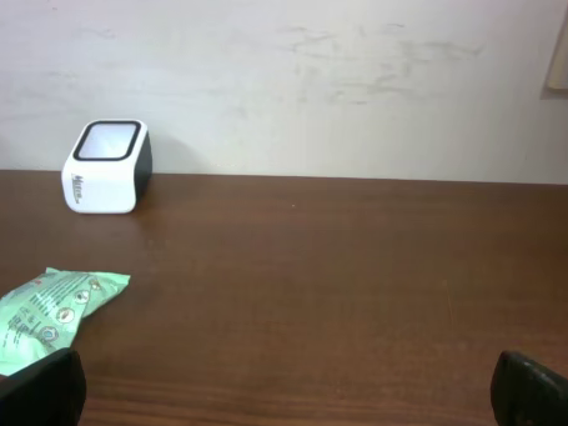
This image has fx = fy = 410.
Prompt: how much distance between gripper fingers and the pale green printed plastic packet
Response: It's 245 mm.

